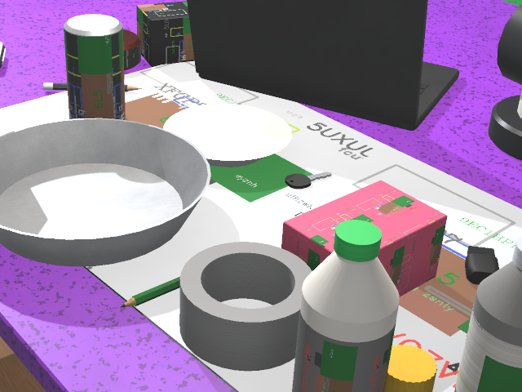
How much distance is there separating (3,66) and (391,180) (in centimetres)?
56.2

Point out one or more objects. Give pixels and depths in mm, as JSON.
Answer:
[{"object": "cap", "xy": [410, 370], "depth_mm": 641}, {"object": "key", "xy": [303, 180], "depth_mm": 930}]

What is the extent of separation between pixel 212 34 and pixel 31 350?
0.55 meters

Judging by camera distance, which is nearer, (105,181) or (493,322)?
(493,322)

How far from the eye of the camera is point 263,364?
0.67 m

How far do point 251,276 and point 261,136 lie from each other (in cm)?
30.4

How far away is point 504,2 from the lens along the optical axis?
1543mm

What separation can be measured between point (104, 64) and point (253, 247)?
1.145 feet

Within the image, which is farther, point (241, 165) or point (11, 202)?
point (241, 165)

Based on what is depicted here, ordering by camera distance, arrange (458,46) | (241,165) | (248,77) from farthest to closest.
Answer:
(458,46) → (248,77) → (241,165)

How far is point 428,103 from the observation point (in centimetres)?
110.5

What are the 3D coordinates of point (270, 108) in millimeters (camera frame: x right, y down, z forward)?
(12, -111, 1094)

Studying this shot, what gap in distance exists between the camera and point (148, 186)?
90.0 cm

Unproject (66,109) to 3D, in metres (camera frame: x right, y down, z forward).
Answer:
(-0.238, -0.105, 1.058)

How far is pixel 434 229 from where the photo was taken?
2.474 ft

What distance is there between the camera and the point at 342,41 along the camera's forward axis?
3.341 ft

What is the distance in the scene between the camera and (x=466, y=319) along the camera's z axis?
29.18 inches

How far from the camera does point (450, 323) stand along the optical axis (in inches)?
28.94
